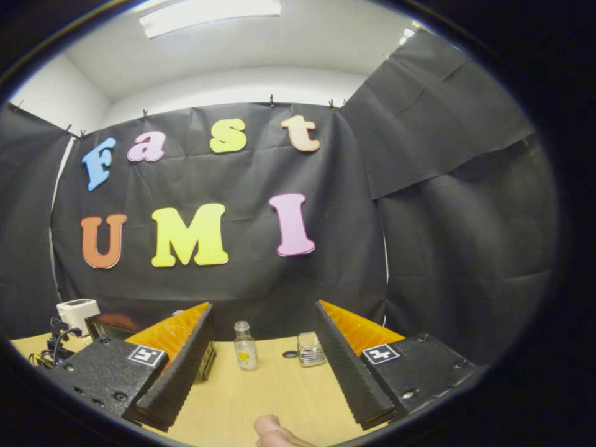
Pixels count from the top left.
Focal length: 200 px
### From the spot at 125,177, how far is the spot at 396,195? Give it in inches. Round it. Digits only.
54

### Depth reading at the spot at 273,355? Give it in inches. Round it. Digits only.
21

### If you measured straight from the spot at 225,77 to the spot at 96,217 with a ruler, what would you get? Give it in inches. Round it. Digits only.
57

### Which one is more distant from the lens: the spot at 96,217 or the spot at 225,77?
spot at 225,77

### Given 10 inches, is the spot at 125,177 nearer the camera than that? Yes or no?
No

